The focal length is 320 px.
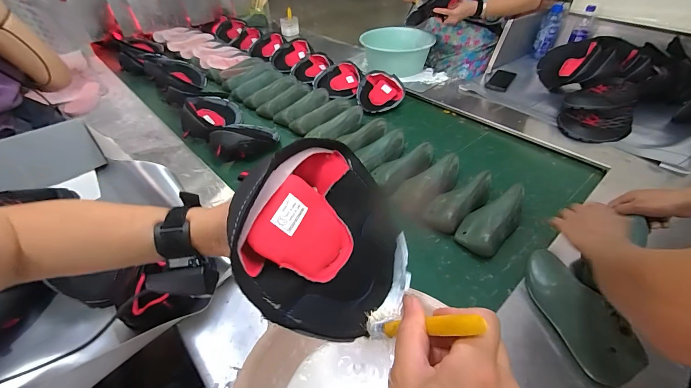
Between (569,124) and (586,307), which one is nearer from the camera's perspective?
(586,307)

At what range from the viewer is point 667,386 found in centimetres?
46.4

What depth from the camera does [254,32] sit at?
180.6cm

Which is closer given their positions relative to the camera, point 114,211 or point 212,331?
point 114,211

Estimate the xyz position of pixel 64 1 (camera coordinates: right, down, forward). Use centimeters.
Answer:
(-131.9, -90.5, 150.9)

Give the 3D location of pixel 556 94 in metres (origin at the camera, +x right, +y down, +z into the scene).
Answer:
(0.786, -0.371, 1.198)

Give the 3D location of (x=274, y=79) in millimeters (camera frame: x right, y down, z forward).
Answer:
(-289, -461, 1298)

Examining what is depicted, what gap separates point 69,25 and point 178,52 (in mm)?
496

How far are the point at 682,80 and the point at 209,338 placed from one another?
1486 mm

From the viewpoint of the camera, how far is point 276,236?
0.959 feet

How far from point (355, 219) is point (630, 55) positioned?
4.272 feet

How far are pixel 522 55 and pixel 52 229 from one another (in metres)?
1.746

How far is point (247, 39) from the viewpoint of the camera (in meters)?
1.768

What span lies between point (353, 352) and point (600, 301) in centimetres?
37.4

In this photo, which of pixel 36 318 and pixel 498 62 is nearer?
pixel 36 318

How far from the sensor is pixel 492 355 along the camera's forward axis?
189 millimetres

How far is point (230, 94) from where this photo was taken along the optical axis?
50.17 inches

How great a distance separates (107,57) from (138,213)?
1982mm

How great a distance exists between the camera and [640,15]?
3.944 feet

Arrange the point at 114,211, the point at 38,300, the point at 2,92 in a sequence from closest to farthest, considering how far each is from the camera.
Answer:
the point at 114,211, the point at 38,300, the point at 2,92

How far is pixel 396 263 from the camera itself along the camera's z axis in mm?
346

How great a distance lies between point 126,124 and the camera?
1112 millimetres

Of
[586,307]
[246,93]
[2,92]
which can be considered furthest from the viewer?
[246,93]
